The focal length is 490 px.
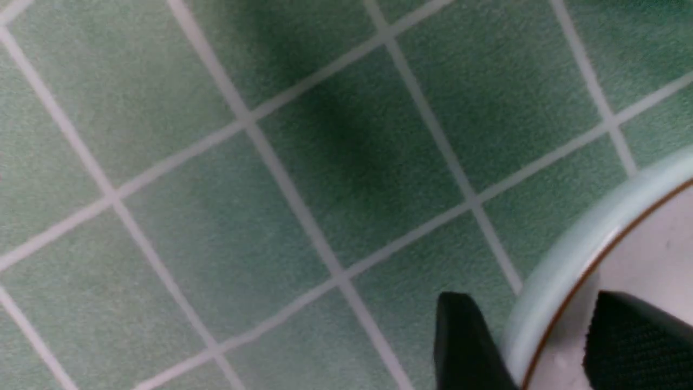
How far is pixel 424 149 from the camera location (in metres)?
0.12

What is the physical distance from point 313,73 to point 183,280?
0.207 feet

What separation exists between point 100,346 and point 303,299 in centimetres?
5.5

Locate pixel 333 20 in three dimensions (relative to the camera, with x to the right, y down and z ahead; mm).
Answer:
(-6, -44, 119)

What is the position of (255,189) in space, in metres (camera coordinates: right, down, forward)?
(-0.026, -0.004, 0.125)

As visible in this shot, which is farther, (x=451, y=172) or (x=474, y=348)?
(x=451, y=172)

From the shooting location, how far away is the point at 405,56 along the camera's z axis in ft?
0.40

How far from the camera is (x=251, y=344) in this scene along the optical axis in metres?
0.13

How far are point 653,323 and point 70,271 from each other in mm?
136

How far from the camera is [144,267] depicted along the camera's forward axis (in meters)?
0.13

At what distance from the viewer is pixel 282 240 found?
0.13 m

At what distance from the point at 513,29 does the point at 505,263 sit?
0.06m

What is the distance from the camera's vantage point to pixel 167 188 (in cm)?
12.4

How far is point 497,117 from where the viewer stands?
12.5 cm

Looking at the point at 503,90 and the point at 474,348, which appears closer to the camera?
the point at 474,348

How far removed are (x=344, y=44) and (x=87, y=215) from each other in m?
0.08

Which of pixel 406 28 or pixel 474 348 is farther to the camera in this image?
pixel 406 28

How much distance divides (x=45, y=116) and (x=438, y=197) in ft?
0.33

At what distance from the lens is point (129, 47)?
11.8 cm

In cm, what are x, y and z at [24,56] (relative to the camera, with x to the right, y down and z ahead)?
(-7.9, -3.5, 11.7)

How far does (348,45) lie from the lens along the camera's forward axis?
120 millimetres
